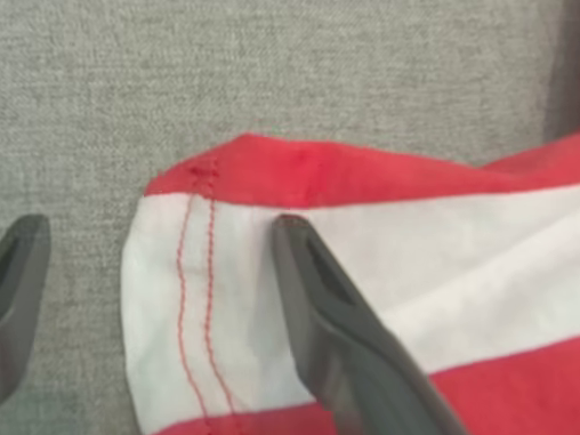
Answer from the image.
Can you tell if the spot at (556, 19) is more than 3 inches away from the camera? Return a boolean.

True

farther from camera: the spot at (574, 82) or the stitched white hem at (200, 323)? Reply in plain English.

It's the spot at (574, 82).

Range to the spot at (86, 287) (inches)? Reply in plain English.

The spot at (86, 287) sits about 4.0 inches away.

